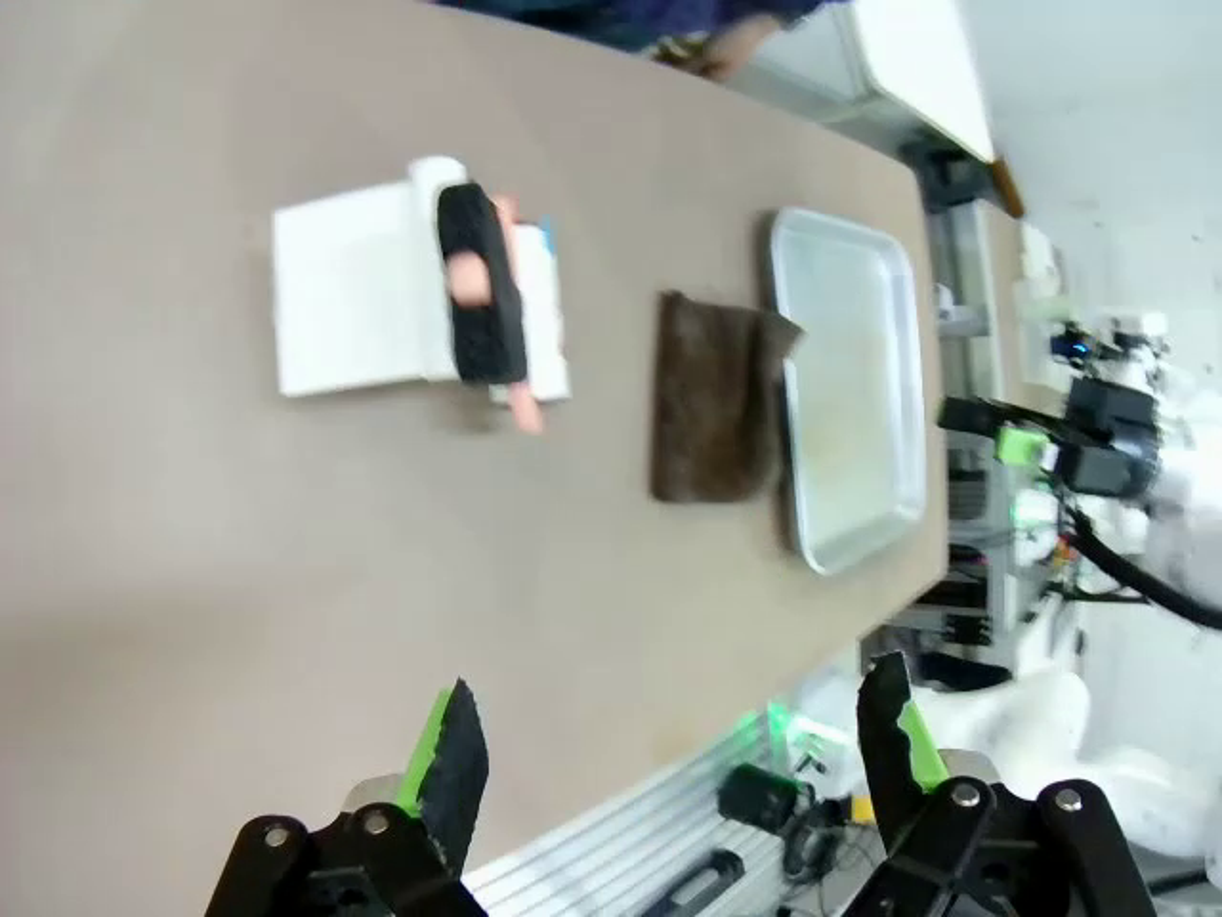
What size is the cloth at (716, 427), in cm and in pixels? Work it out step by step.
Real span ≈ 16.1 cm
Edge pixels: (707, 500), (731, 307)
Apparent span = sqrt((731 - 707)^2 + (500 - 307)^2) = 194 px
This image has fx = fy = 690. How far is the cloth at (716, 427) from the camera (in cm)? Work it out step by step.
Distance from the camera = focal length * real span / apparent span = 690 * 16.1 / 194 = 57.3 cm
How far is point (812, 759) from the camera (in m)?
0.86
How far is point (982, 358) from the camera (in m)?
2.58
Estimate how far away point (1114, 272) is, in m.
2.53
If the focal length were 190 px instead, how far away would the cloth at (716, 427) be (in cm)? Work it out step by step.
Distance from the camera = focal length * real span / apparent span = 190 * 16.1 / 194 = 15.8 cm
